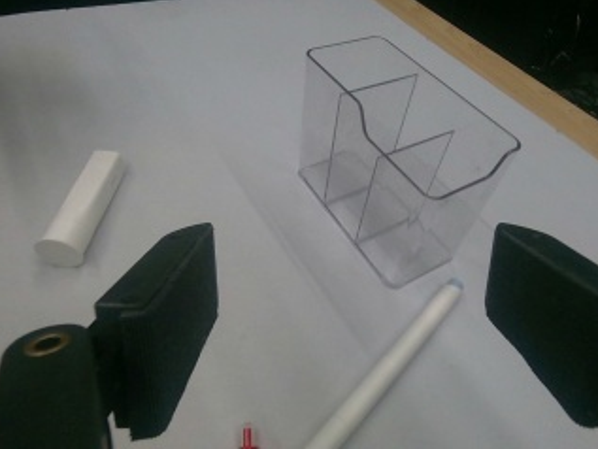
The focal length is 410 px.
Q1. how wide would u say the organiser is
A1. 0.13 m.

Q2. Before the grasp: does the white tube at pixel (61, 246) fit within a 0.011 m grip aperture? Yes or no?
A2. No.

